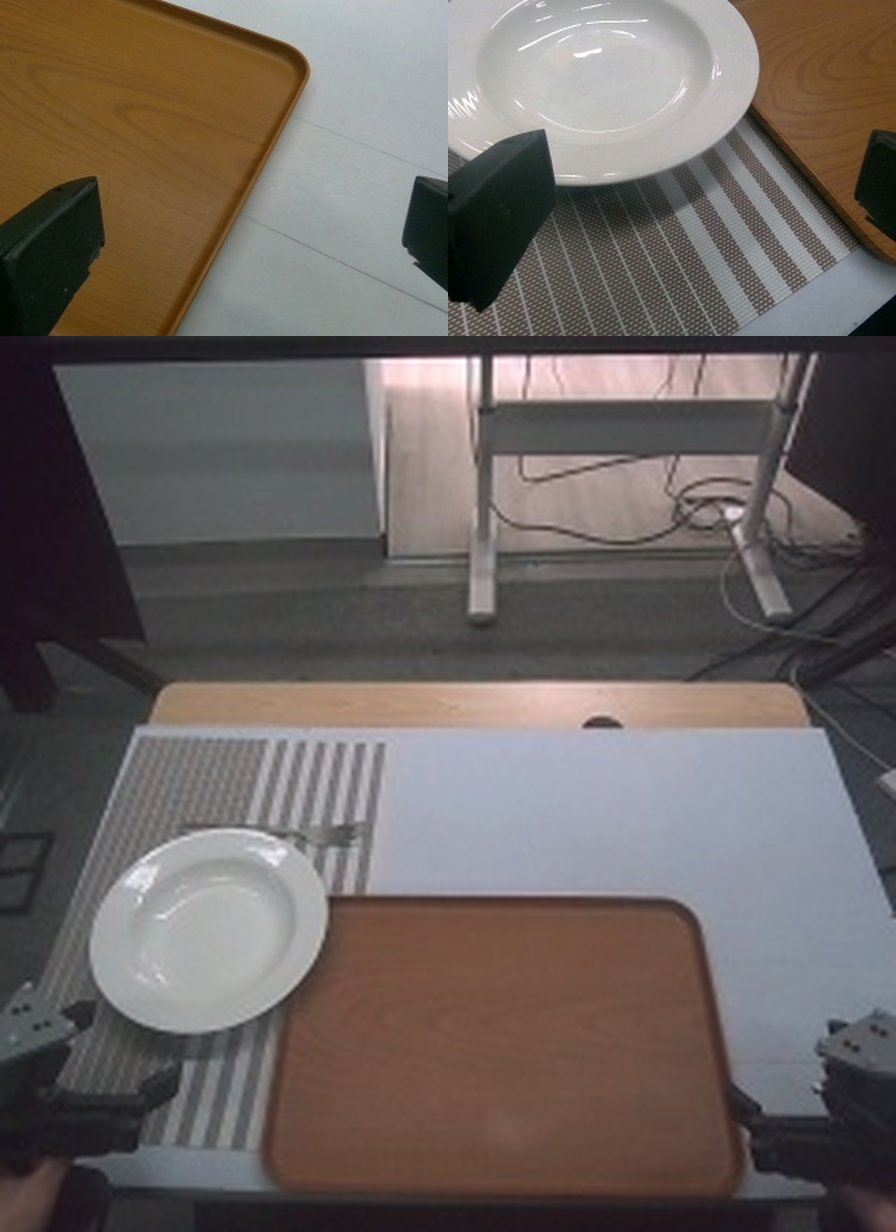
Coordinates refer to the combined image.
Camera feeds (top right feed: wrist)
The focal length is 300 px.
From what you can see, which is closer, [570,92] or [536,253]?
[536,253]

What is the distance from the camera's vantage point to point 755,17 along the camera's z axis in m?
0.272

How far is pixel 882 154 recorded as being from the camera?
75 millimetres

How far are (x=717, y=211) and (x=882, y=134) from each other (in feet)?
0.365

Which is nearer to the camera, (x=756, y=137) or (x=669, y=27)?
(x=756, y=137)

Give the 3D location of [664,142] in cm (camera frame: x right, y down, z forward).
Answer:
(-0.4, -1.4, 16.6)

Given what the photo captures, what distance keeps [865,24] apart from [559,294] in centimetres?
33.2

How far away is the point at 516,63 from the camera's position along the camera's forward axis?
0.718ft

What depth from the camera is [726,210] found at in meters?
0.179

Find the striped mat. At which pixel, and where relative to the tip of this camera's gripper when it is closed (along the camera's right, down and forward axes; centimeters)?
[682,245], offset (-0.4, 4.7, 6.0)

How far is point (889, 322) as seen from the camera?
0.500ft

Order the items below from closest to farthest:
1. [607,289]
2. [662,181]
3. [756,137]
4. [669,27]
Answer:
1. [607,289]
2. [662,181]
3. [756,137]
4. [669,27]

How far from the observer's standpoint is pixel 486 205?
62mm

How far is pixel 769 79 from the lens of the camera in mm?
233

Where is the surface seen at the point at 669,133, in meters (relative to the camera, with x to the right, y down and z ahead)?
(-0.001, -0.019, 0.170)

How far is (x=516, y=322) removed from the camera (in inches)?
5.69

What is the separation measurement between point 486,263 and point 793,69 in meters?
0.244

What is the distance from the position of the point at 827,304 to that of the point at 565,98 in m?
0.203
